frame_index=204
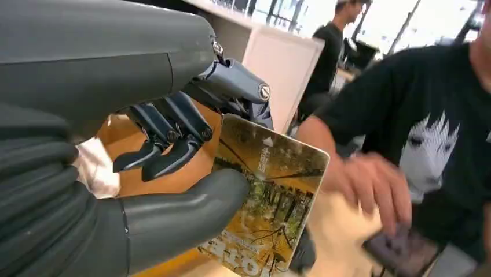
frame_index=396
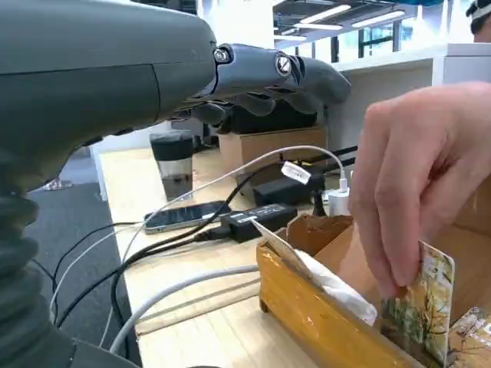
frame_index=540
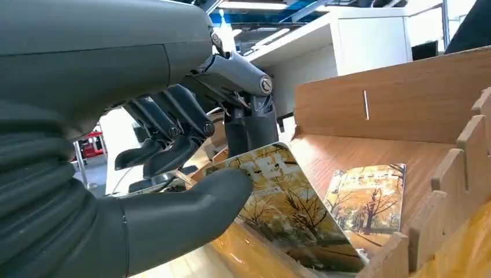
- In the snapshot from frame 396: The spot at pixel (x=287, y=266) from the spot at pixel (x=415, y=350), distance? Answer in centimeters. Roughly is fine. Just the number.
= 11
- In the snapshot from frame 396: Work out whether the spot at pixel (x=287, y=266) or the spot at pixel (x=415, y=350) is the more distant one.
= spot at pixel (x=287, y=266)
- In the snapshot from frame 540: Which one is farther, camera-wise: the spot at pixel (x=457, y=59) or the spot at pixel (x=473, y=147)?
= spot at pixel (x=457, y=59)
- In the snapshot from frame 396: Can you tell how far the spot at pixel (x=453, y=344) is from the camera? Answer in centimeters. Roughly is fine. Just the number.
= 19
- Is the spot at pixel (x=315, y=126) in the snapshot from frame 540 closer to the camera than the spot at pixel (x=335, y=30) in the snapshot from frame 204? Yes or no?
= Yes.
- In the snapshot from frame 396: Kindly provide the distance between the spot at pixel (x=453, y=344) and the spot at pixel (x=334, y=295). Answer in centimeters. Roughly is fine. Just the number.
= 8
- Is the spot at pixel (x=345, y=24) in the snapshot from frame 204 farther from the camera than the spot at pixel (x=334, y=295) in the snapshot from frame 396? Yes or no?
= Yes.
